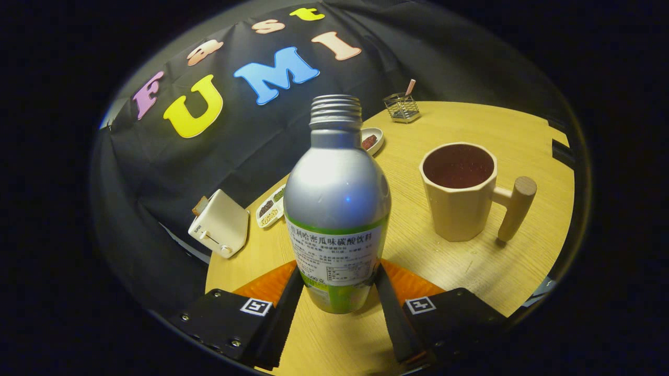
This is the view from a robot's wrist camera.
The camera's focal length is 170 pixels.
Which sits further from the lens, the bottle or the table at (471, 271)?
the table
Would the bottle go between two walls 3 cm apart?
no
How far is the bottle at (337, 209) away from the orange coaster at (266, 284)? A rough figure will do.
about 8 cm
